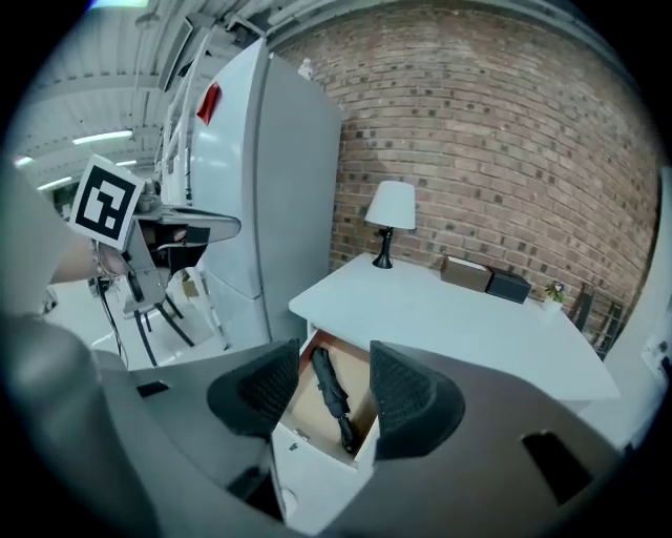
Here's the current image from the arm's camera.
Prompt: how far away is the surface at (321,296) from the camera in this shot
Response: 44.8 cm

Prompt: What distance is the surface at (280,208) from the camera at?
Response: 49.1 cm

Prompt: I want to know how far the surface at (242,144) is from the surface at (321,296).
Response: 45.9 cm

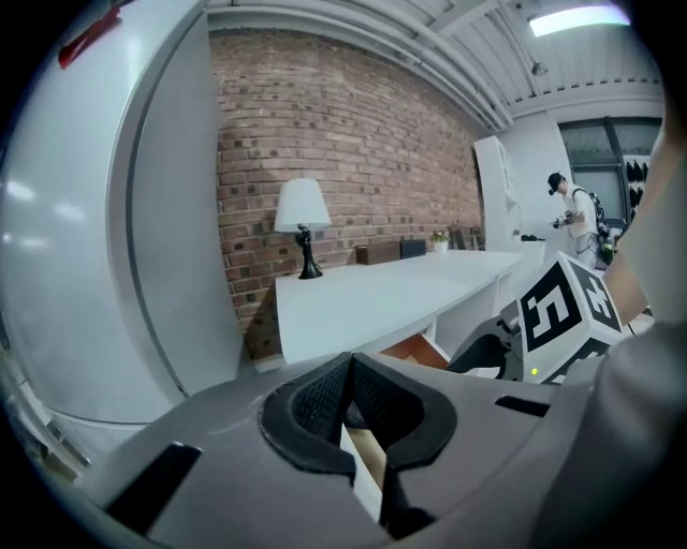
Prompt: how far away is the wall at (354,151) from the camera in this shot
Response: 72.2 cm

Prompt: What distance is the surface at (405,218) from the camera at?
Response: 92.3 cm

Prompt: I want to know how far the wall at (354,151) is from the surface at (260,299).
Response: 86.3 cm

